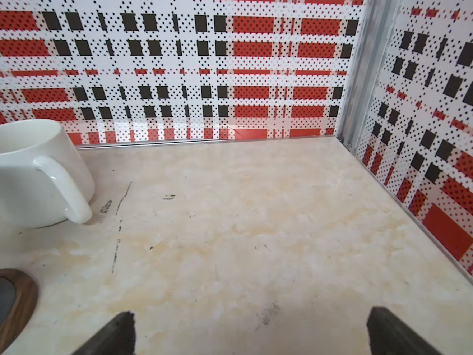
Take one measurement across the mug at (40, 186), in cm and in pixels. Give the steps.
Real size: about 11.8 cm
Endpoints: (4, 124), (60, 221)
Size in pixels = sqrt((60 - 4)^2 + (221 - 124)^2) = 112 px
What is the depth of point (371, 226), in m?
0.287
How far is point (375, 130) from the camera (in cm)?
45.0
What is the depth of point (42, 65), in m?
0.389
